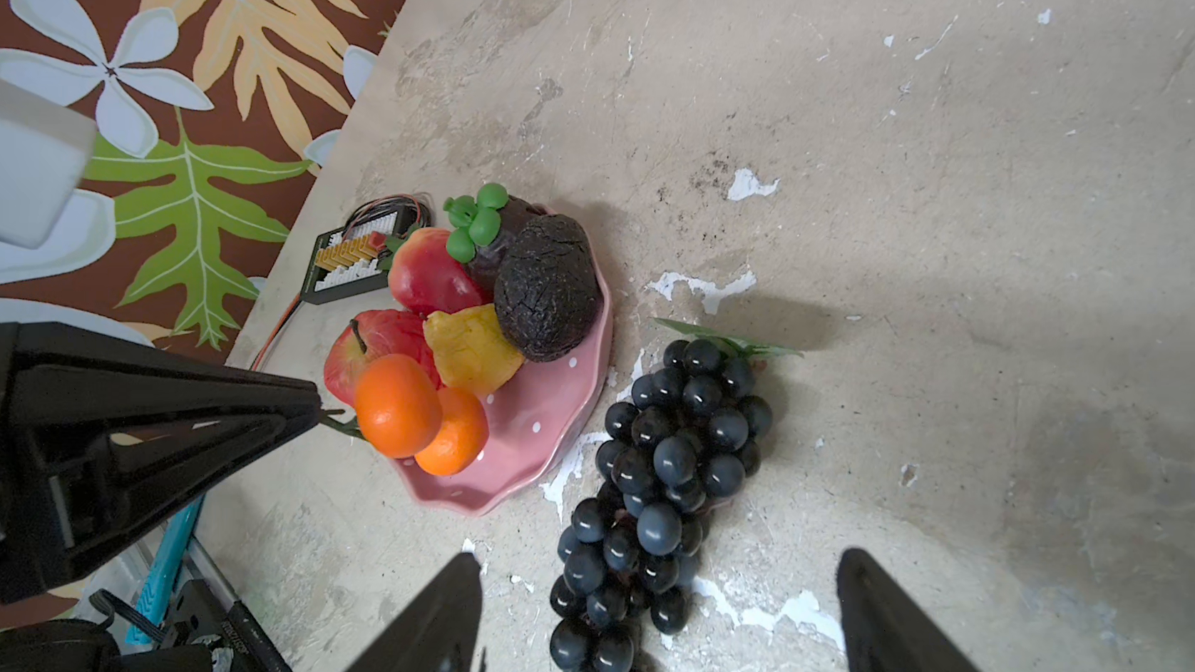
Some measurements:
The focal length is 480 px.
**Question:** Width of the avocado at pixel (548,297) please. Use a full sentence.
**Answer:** From the image, the width of the avocado at pixel (548,297) is estimated at 5.8 cm.

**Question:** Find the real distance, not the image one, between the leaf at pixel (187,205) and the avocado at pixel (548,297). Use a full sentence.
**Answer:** The vector from the leaf at pixel (187,205) to the avocado at pixel (548,297) has a length of 54.2 cm.

